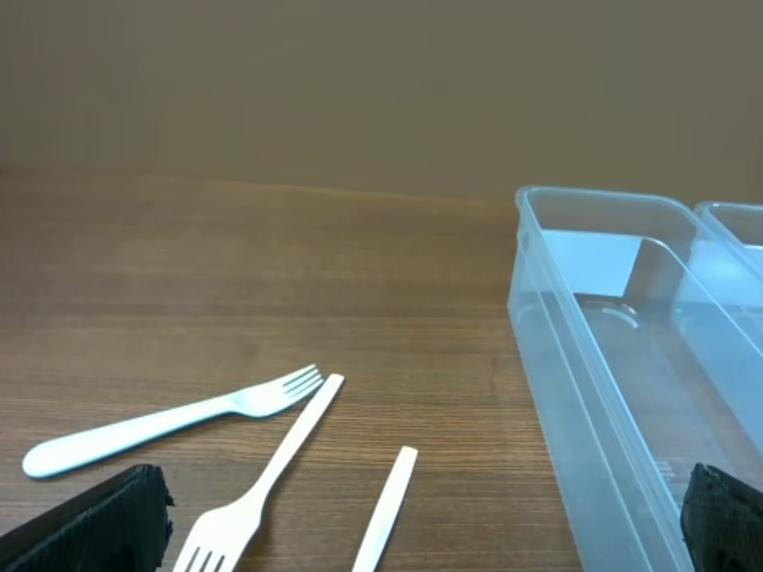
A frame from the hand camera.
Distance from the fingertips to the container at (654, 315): 39.9 centimetres.
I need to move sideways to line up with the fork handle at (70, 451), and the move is 18.8 centimetres left.
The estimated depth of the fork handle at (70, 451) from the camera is 28.2 centimetres.
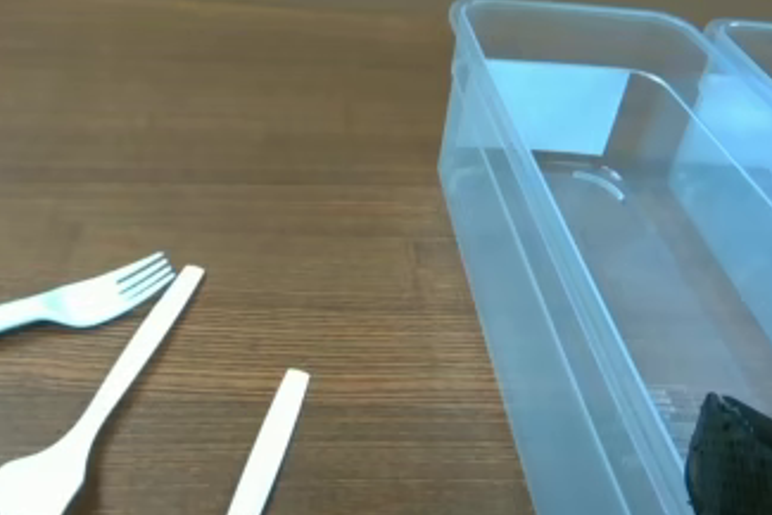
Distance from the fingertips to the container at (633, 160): 40.0 centimetres.
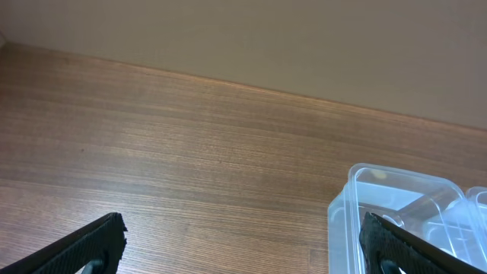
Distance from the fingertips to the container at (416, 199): 32.4 centimetres.
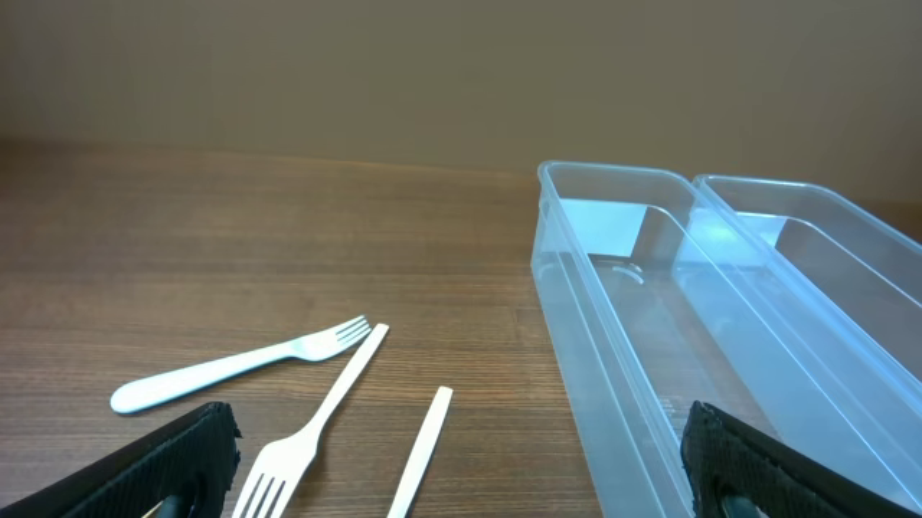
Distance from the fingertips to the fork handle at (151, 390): 26.9 centimetres.
